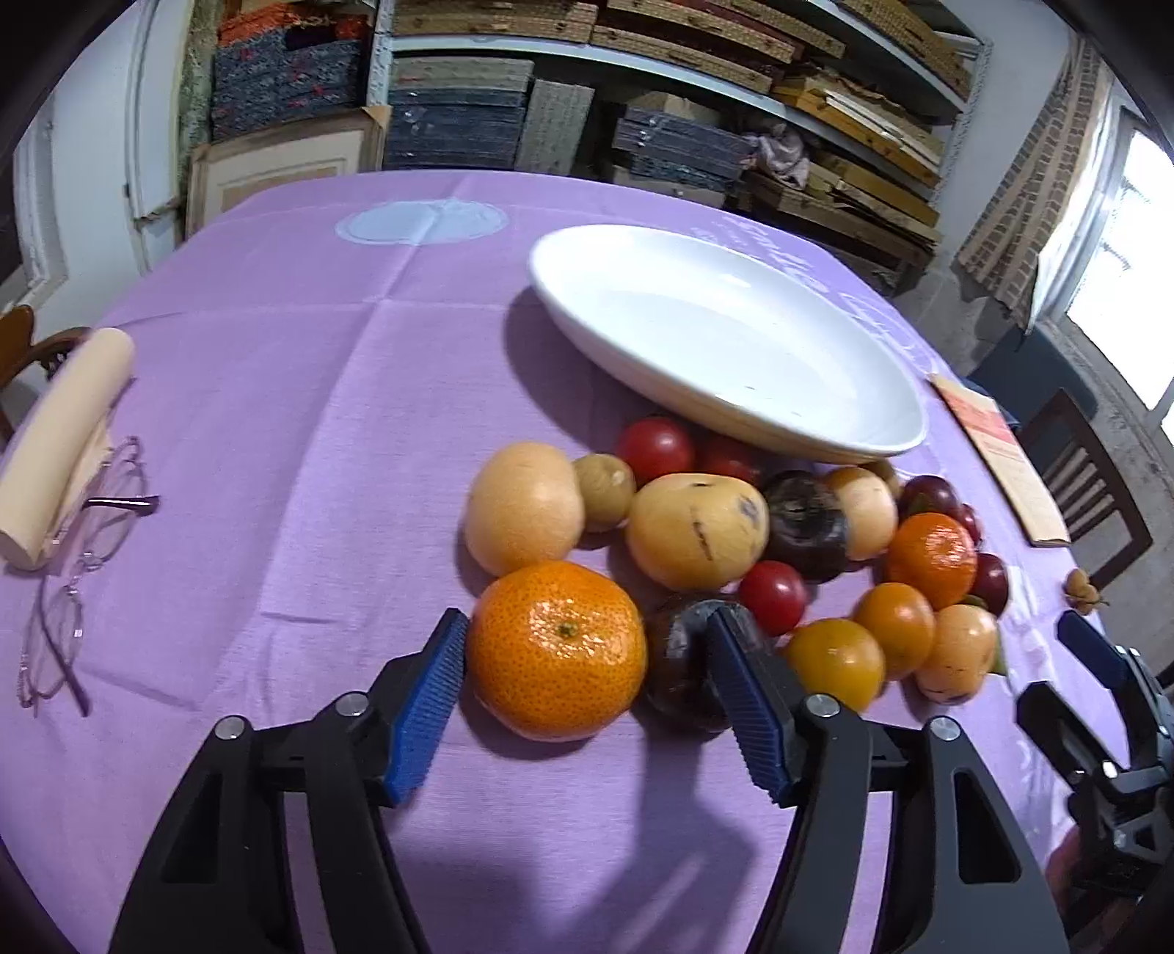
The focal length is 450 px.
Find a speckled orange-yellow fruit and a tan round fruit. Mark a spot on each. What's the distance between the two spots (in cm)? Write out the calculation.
Speckled orange-yellow fruit: at (556, 650), depth ≈ 9.8 cm
Tan round fruit: at (695, 528), depth ≈ 13.0 cm
Offset in the image plane ≈ 4.6 cm
Depth offset = 13.0 - 9.8 = 3.2 cm
Straight-line distance = sqrt(offset in the image plane^2 + depth offset^2) = sqrt(4.6^2 + 3.2^2) = 5.6 cm
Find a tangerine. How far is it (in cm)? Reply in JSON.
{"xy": [931, 551], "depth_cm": 15.4}
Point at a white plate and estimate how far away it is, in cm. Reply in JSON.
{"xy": [698, 326], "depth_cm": 27.4}
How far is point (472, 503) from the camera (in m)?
0.133
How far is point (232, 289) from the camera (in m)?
0.232
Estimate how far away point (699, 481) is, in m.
0.142
